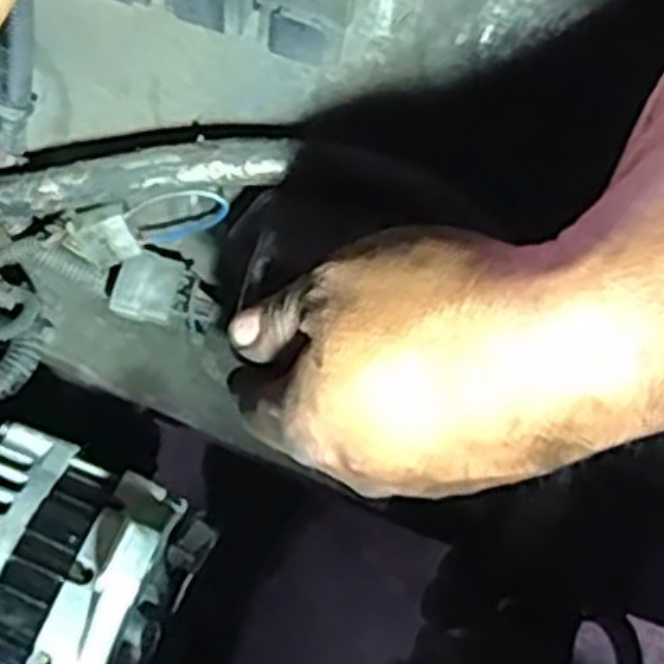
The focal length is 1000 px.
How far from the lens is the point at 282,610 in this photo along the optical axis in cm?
115.8

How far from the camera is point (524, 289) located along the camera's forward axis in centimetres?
28.2

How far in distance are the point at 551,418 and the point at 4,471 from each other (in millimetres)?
270

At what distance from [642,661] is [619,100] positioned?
45.3cm

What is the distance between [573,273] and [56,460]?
28.0cm

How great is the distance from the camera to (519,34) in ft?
1.257

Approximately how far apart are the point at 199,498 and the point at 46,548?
1.385 ft

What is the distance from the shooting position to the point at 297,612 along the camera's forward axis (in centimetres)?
115.9

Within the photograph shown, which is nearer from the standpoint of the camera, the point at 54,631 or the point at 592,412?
the point at 592,412

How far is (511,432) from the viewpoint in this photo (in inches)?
11.65

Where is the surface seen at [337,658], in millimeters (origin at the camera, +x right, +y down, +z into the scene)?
(0, 334, 1134)

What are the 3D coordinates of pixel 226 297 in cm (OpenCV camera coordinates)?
(-4.9, -1.6, 46.9)

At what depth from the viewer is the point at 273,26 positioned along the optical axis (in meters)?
0.287

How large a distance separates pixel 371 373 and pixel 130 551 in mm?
166

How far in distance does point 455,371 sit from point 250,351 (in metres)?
0.098

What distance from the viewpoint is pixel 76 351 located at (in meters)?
0.547

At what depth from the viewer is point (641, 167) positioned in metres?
0.293

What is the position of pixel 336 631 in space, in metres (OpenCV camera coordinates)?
(-0.001, 0.313, 1.153)

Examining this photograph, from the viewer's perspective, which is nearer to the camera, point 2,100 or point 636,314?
point 636,314

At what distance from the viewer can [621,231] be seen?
0.912 feet
